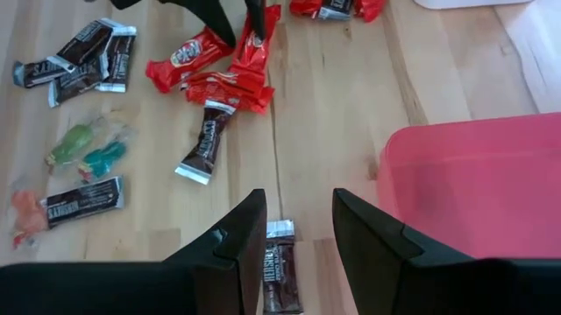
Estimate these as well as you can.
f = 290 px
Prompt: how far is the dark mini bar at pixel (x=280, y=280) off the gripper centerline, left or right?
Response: left: 9 mm

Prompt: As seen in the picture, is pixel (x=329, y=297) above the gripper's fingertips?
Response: no

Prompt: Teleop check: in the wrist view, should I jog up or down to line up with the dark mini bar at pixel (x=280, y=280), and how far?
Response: down: 113 mm

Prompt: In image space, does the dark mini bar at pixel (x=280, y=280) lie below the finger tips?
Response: yes

